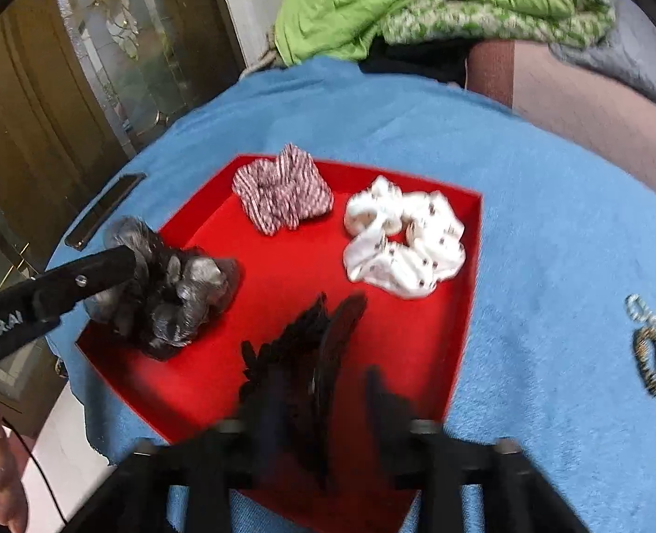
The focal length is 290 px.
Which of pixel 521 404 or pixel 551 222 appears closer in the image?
pixel 521 404

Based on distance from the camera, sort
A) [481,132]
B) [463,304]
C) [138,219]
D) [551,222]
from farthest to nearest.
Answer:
[481,132] > [551,222] > [138,219] > [463,304]

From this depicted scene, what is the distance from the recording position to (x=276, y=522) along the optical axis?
0.10 m

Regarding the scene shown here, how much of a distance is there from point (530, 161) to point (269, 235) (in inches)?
13.10

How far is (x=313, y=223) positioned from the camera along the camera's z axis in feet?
0.75

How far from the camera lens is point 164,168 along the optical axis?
36.8 cm

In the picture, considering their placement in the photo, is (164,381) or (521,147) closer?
(164,381)

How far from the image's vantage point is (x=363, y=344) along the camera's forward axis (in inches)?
6.27

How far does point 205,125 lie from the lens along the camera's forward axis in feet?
1.44

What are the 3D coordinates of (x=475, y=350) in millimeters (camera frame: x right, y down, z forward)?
(89, 48, 149)

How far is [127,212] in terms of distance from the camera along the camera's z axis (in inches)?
12.11

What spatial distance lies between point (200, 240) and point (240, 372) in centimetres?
13.5

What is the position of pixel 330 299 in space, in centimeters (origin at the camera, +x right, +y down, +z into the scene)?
(0.2, 2.1, 18.1)

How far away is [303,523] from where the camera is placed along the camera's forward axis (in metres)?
0.08

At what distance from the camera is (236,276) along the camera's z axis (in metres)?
0.19

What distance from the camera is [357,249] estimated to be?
0.567 feet

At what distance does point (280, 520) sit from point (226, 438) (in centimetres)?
9.1

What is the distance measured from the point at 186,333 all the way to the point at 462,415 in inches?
6.38

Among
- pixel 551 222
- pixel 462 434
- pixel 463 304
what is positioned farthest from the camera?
pixel 551 222

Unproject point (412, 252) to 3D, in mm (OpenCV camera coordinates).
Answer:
(51, -9, 168)

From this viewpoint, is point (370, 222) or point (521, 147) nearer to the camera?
point (370, 222)

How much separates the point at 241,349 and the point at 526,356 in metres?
0.18

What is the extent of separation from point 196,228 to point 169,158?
0.24 metres
